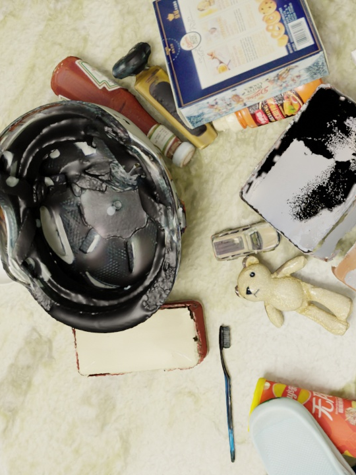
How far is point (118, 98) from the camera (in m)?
0.763
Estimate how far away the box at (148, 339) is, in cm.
79.5
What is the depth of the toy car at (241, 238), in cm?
79.0
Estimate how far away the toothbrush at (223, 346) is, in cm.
81.7
